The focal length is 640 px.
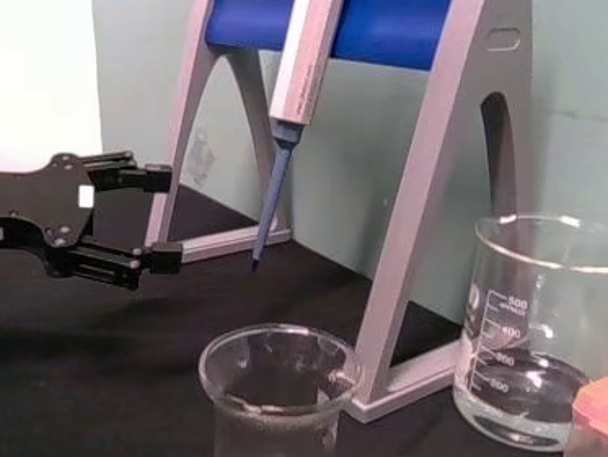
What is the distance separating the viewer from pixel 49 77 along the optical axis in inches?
39.52

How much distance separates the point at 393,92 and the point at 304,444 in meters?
0.435

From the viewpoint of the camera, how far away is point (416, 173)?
0.370 metres

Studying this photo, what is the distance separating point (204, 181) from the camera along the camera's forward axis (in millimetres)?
823

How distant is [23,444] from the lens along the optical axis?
0.340 meters

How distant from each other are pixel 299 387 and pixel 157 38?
756mm

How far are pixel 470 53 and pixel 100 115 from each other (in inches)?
33.05

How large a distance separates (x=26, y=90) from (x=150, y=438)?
80.1 cm

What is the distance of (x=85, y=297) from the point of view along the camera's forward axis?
0.522 meters

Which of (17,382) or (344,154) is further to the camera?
(344,154)

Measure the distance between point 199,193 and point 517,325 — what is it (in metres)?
0.540

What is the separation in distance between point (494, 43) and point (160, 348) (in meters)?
0.290

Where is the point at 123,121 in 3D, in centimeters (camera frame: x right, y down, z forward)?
(-28.5, -16.8, 99.6)

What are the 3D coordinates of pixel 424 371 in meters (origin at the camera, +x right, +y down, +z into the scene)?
(0.078, 0.094, 0.427)

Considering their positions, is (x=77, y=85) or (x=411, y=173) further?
(x=77, y=85)

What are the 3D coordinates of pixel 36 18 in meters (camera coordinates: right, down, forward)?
(-0.411, -0.323, 0.968)

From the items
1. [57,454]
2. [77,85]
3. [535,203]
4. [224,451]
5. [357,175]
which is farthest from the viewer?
[77,85]

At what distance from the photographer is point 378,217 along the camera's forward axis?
1.924ft

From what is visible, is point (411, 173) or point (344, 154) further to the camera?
point (344, 154)

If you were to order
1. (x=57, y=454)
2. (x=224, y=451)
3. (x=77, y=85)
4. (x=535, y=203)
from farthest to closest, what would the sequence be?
(x=77, y=85)
(x=535, y=203)
(x=57, y=454)
(x=224, y=451)

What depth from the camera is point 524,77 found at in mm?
386

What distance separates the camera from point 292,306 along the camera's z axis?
21.18 inches

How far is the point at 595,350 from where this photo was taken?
1.171 ft
